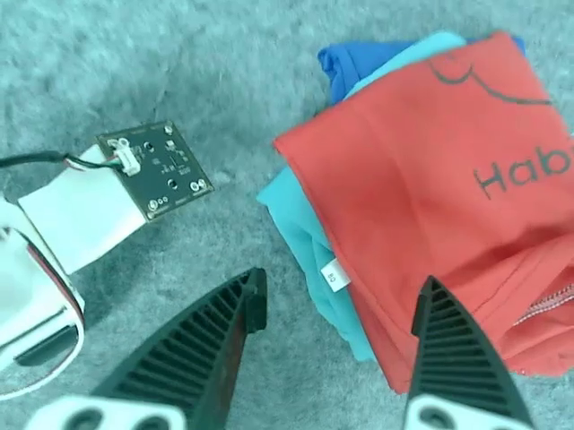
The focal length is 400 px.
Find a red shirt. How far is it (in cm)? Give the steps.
Pixel: (437, 174)
Opposite edges: (391, 73), (534, 373)
Apparent size = sqrt((534 - 391)^2 + (373 - 73)^2) = 332 px
Real size ≈ 17.2 cm
Distance = focal length * real size / apparent size = 400 * 17.2 / 332 = 20.7 cm
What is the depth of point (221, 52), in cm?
24.9
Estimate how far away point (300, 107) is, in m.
0.256
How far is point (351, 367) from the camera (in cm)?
26.7
